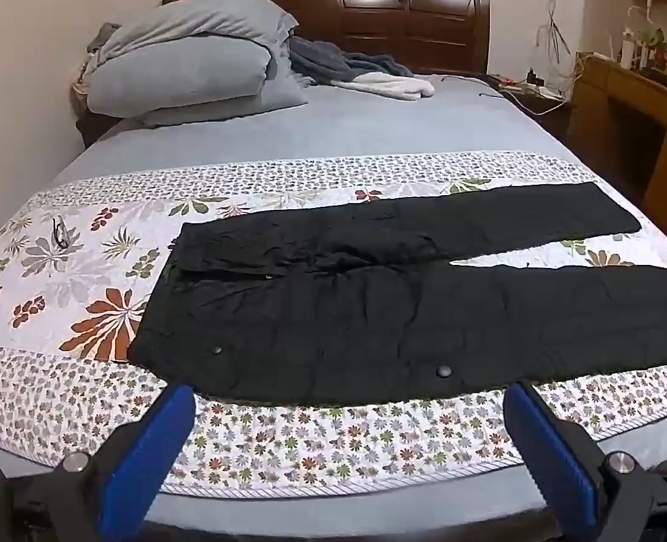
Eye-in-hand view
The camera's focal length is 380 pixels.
**Question:** When you look at this picture and think about how far things are from the camera, which would you say is nearer, the spot at (x=349, y=182) or the spot at (x=71, y=447)?
**Answer:** spot at (x=71, y=447)

**Question:** When you look at this picture and think about how far things are from the camera, which would you say is nearer, the spot at (x=570, y=246) or the spot at (x=502, y=98)?
**Answer:** spot at (x=570, y=246)

**Question:** When you look at this picture and think about how far things are from the camera, which would you say is nearer, the spot at (x=520, y=268) or the spot at (x=505, y=449)?
**Answer:** spot at (x=505, y=449)

**Question:** Give me the range from the camera to the spot at (x=452, y=511). (in cm) Leave out the unit.
**Answer:** 30.9

**Question:** The spot at (x=505, y=449) and the spot at (x=349, y=182): distance (cm)? Leave out the unit.
**Answer:** 65.8

**Question:** distance from the spot at (x=502, y=98) to the spot at (x=570, y=246) (cm)? Leave out the unit.
**Answer:** 125.7

